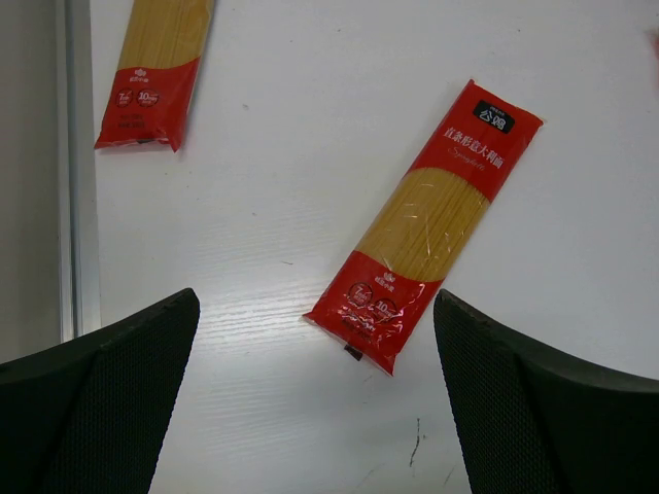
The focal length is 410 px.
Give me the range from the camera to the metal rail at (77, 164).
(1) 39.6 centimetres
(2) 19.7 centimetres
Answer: (1)
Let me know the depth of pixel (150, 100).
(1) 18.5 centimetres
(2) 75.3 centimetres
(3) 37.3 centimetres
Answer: (3)
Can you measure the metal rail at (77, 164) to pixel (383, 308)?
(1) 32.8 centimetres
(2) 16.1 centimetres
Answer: (1)
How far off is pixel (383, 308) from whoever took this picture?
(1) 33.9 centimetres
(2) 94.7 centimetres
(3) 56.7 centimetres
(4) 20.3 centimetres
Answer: (1)
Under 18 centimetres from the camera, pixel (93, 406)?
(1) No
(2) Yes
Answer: (2)
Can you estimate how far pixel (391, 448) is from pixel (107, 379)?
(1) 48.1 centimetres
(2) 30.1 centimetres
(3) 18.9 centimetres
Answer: (2)
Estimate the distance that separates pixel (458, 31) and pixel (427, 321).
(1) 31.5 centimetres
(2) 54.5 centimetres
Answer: (1)
